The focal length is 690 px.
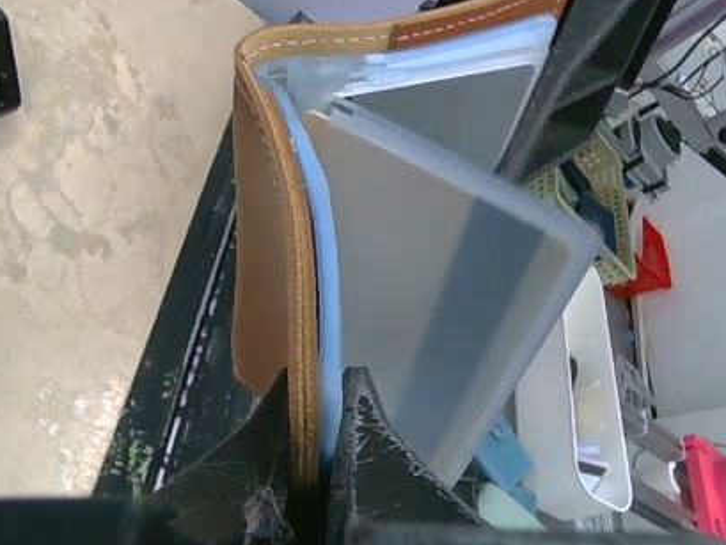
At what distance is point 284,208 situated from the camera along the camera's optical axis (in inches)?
4.74

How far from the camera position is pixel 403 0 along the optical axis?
814 mm

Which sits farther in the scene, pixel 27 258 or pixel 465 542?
pixel 27 258

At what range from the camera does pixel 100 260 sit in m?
0.525

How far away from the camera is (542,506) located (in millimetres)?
736

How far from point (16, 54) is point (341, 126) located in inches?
19.92

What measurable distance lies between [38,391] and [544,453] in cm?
51.1

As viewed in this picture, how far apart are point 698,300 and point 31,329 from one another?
3.061 meters

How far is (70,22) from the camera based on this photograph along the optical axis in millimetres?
602

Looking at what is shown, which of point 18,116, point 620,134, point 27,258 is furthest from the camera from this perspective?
point 620,134

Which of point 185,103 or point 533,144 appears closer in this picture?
point 533,144

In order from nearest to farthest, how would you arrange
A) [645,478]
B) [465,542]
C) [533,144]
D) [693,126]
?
[465,542] < [533,144] < [693,126] < [645,478]

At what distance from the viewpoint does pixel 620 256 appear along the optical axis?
41.13 inches

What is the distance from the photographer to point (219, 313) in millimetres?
580

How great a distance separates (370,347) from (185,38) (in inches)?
24.24

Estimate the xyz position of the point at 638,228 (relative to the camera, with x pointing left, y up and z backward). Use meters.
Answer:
(-1.314, 0.212, -3.279)

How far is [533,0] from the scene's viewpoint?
0.165 meters

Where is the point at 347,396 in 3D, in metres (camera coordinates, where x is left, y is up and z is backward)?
(0.003, -0.022, -0.122)

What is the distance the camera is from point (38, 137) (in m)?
0.531

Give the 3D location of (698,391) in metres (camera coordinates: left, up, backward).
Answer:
(-1.375, -0.488, -2.807)

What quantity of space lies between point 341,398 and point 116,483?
15.76 inches

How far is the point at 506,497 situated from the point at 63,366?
428 millimetres

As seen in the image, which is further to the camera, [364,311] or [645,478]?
[645,478]
